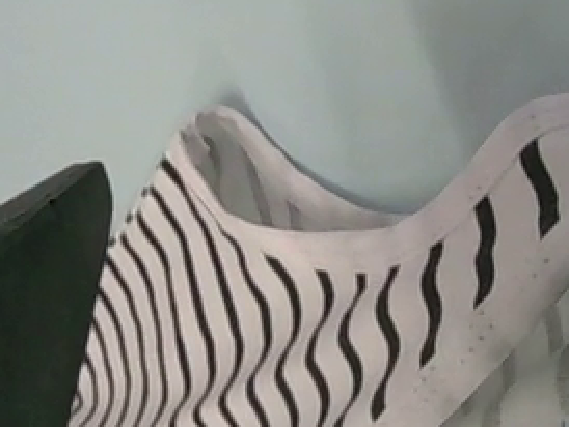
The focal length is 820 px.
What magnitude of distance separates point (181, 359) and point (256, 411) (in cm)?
4.5

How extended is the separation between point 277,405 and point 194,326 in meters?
0.050

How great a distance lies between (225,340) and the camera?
0.288 meters

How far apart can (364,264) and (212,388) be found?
0.096 metres

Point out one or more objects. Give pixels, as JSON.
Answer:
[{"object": "strap", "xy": [534, 202]}]

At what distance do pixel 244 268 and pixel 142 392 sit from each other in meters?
0.090

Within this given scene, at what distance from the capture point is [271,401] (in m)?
0.271

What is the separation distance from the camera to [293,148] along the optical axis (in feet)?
0.866

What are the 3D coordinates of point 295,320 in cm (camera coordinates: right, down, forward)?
(0.3, 3.2, 25.9)

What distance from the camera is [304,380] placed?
0.257 metres

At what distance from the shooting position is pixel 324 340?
0.811 ft

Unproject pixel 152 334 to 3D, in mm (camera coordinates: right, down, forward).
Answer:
(-52, 46, 321)

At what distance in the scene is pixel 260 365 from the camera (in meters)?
0.276

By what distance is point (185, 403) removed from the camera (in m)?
0.311

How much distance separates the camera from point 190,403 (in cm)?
31.0
